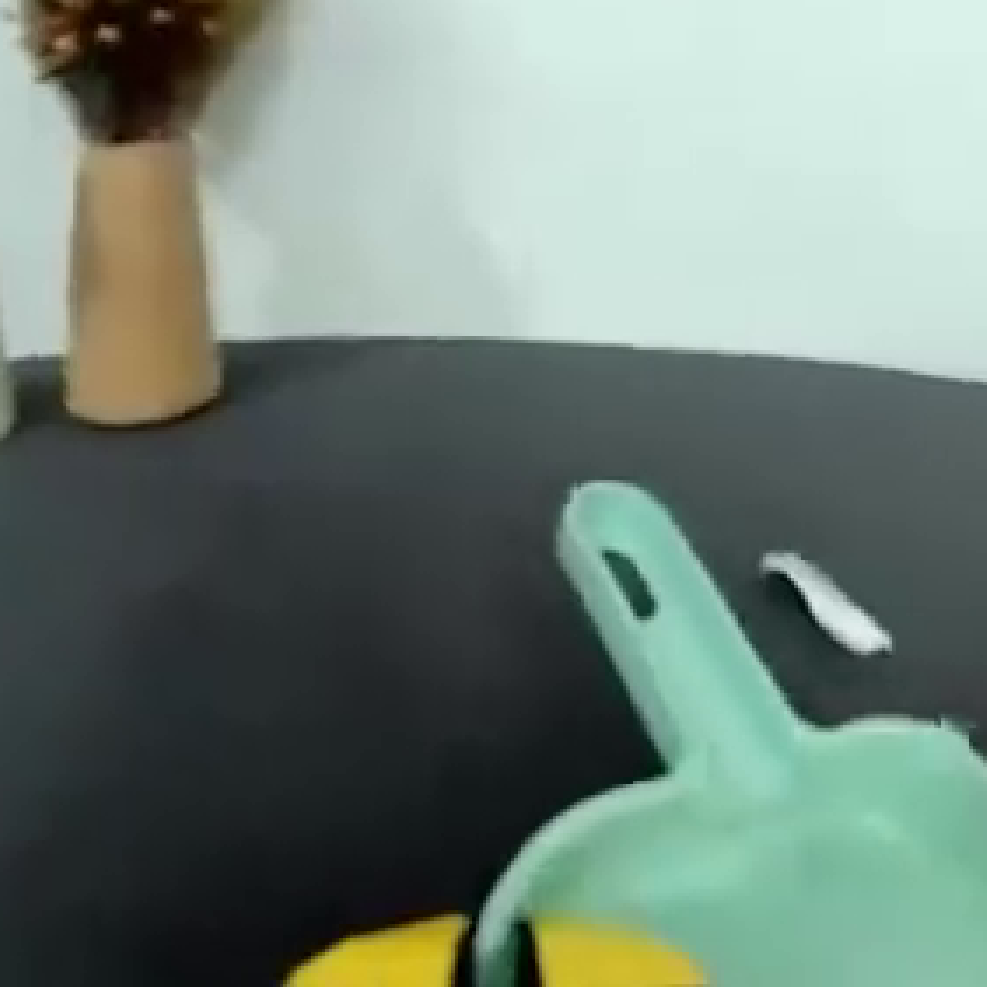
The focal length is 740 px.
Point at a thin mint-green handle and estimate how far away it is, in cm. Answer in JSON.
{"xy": [712, 701], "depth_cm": 15.5}
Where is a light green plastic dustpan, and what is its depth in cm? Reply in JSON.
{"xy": [866, 894], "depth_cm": 12.8}
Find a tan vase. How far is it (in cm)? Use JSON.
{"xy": [141, 334], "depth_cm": 30.7}
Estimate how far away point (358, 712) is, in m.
0.19
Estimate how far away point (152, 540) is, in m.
0.25
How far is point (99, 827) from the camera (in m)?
0.14
